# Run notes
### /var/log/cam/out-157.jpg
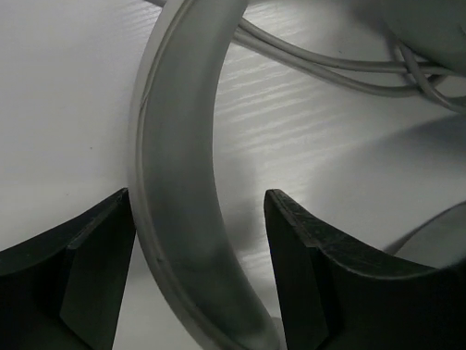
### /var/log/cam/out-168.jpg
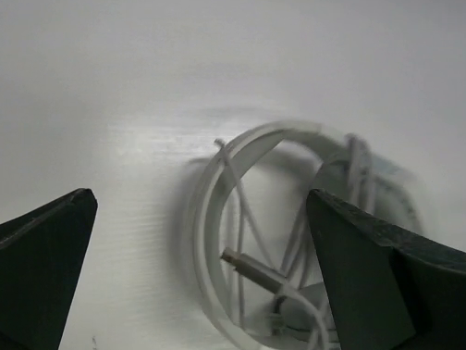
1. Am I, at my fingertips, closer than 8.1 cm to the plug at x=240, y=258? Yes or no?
No.
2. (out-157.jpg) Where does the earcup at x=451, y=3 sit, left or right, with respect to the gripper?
Right.
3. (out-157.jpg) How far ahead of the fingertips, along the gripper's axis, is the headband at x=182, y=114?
0.6 cm.
